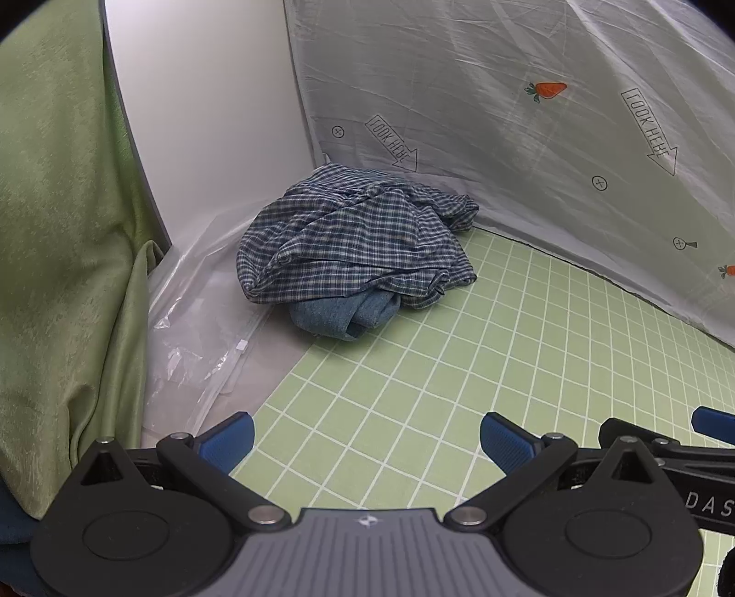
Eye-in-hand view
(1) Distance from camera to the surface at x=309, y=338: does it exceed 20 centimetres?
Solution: Yes.
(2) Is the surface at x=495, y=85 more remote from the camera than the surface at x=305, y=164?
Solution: No.
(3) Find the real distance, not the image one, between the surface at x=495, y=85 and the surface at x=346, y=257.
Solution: About 38.6 centimetres.
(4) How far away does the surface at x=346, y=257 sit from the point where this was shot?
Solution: About 38.7 centimetres from the camera.
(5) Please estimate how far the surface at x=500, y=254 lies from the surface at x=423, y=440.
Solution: Somewhere around 37.7 centimetres.
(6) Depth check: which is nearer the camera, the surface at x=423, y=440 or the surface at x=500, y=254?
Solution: The surface at x=423, y=440 is closer.
